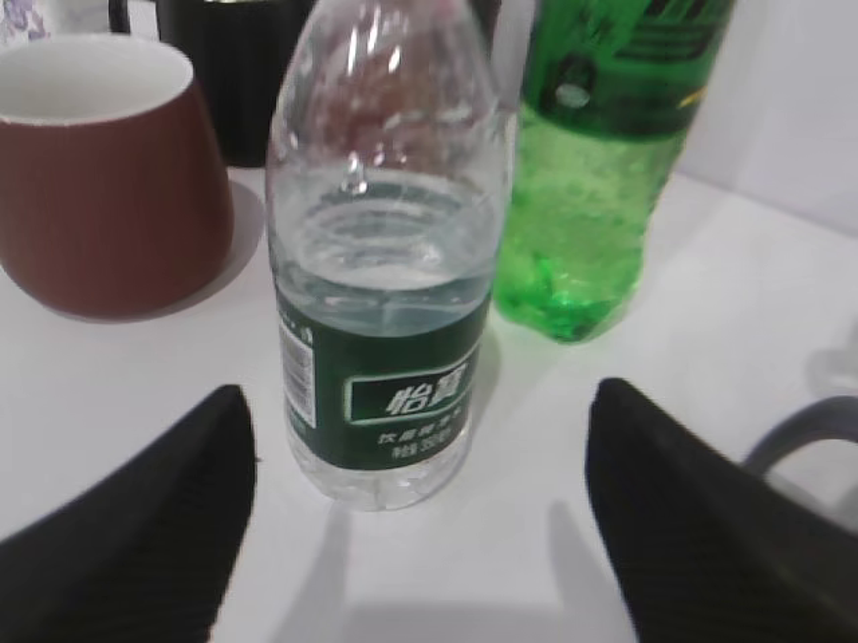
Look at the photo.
1. gripper has to go left to reach the green soda bottle?
A) Yes B) No
B)
2. For the gripper to line up with the green soda bottle, what vertical move in the gripper's own frame is needed?
A) up 29mm B) down 29mm
A)
3. What is the forward (approach-axis) distance from the jaw tips to the green soda bottle?
A) 108mm B) 75mm C) 52mm
A)
